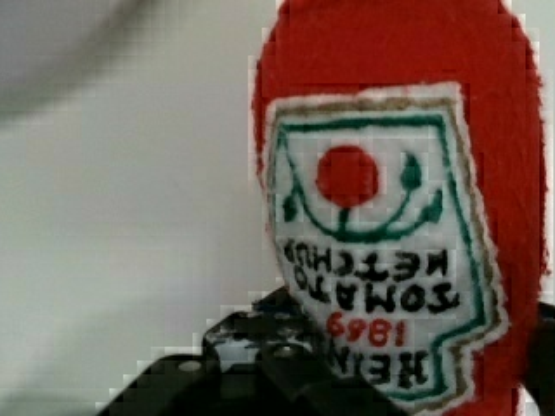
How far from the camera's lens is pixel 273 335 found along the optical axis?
0.119 meters

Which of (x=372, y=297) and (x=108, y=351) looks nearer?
(x=372, y=297)

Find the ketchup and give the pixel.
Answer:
(401, 200)

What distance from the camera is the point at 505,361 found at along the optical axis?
0.131m

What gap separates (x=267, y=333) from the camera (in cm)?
12.0

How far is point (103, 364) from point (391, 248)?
146mm

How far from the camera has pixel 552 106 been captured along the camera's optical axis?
0.692 feet

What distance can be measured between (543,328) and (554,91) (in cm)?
12.3

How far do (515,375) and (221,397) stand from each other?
0.076m

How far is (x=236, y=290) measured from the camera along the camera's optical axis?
0.215 metres

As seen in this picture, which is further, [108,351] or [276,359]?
[108,351]

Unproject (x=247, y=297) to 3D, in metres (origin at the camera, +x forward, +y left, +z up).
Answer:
(0.214, 0.012, -0.036)

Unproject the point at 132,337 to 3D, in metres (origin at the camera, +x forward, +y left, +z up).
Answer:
(0.217, 0.058, -0.052)

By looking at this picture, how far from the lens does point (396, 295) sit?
12.3 centimetres

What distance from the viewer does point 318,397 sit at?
0.086 metres

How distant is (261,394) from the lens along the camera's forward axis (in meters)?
0.105
